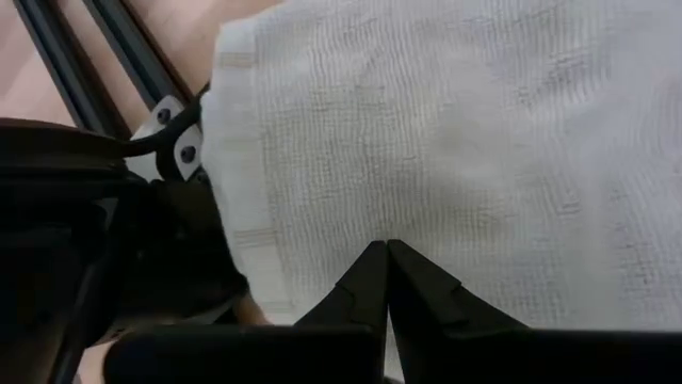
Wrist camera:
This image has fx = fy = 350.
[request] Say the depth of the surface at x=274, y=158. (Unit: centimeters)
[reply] 14.6
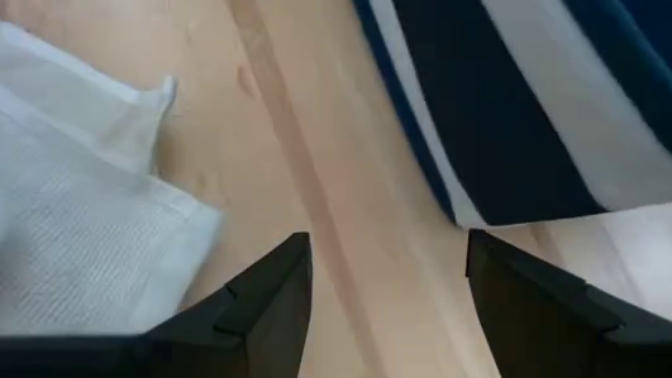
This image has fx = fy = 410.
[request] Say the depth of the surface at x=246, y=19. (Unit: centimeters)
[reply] 21.5
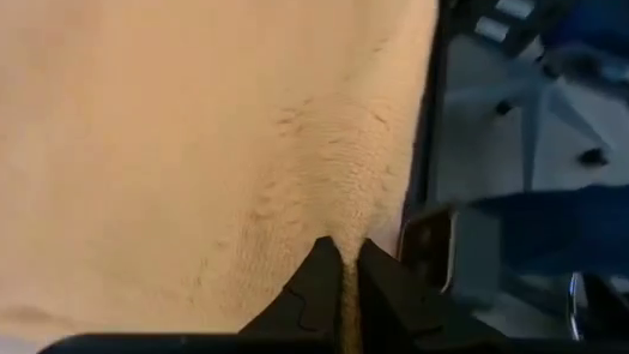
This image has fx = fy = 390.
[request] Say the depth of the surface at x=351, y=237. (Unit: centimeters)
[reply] 10.3
